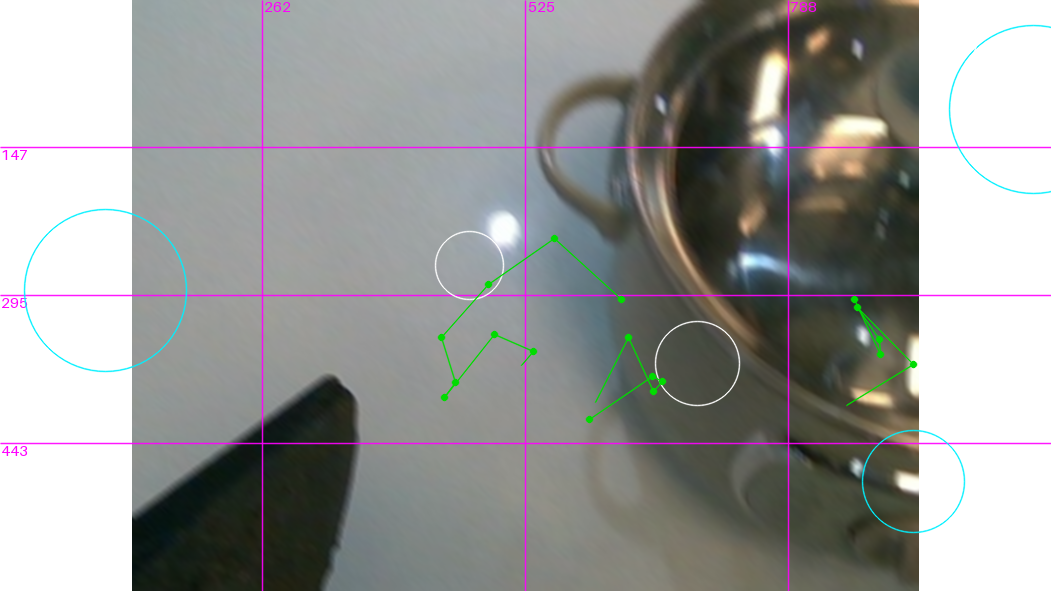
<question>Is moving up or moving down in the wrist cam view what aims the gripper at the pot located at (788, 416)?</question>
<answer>down</answer>
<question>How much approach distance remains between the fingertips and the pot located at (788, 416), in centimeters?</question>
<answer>11.2 cm</answer>
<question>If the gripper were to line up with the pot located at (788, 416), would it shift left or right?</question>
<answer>right</answer>
